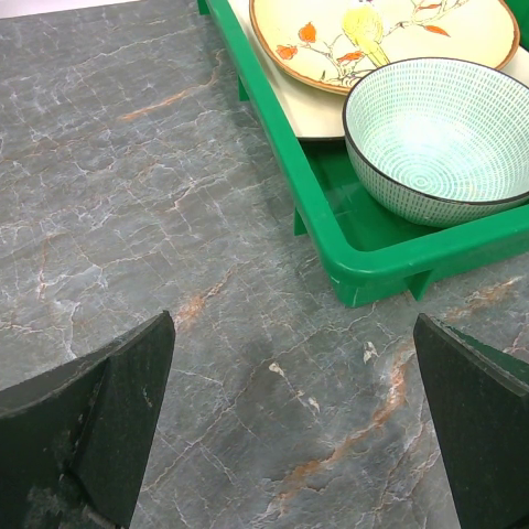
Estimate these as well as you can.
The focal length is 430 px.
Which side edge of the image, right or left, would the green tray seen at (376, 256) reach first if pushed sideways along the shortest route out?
Right.
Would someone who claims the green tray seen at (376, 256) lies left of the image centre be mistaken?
Yes.
